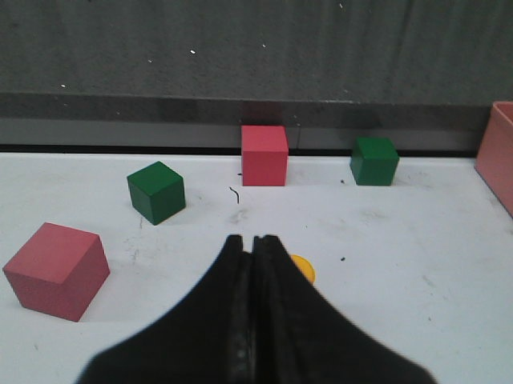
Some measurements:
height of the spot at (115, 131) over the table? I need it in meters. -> 0.035 m
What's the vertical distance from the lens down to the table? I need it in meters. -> 0.347 m
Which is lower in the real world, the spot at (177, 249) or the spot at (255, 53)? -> The spot at (177, 249)
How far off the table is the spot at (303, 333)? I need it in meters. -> 0.283 m
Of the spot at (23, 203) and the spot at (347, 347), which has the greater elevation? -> The spot at (347, 347)
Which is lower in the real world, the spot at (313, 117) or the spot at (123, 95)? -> The spot at (313, 117)
